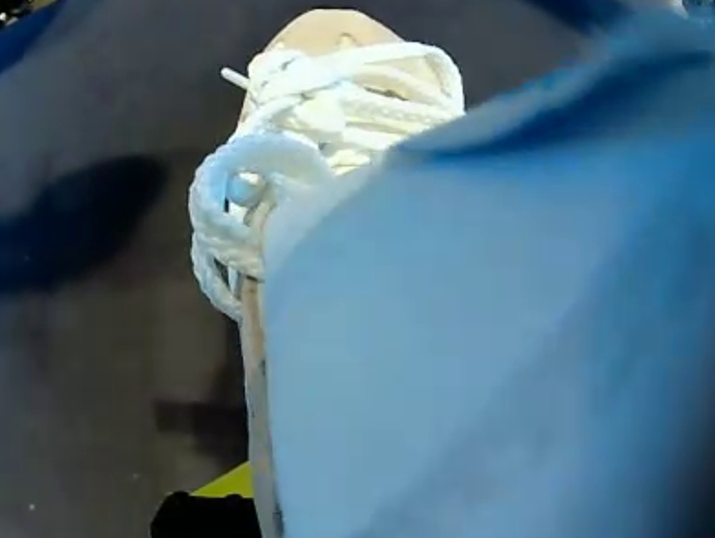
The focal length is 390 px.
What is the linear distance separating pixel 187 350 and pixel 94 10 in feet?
0.861

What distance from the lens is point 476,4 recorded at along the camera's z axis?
19.7cm

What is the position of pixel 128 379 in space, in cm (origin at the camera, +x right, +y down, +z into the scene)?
(-11.1, 5.4, 16.0)

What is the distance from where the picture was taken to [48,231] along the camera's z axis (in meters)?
0.168

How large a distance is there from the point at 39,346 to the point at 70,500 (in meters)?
0.095

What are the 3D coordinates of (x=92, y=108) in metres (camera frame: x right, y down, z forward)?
(-0.152, -0.103, 0.178)

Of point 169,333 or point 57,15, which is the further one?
point 57,15

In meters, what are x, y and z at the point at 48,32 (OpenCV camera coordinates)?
(-0.225, -0.200, 0.188)

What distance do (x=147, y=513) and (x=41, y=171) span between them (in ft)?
0.697

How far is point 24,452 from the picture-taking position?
0.487 ft

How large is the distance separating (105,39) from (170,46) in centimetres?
6.0

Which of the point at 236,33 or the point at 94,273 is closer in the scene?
the point at 94,273

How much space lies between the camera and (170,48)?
185 millimetres

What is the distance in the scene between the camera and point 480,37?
19.3 cm

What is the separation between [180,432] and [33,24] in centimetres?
34.5

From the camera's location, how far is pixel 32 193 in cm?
17.0

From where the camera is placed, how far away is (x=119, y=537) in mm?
146

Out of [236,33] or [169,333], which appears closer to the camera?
[169,333]

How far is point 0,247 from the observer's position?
165 mm

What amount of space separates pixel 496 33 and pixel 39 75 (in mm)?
307

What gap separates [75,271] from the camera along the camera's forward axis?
16.6 cm
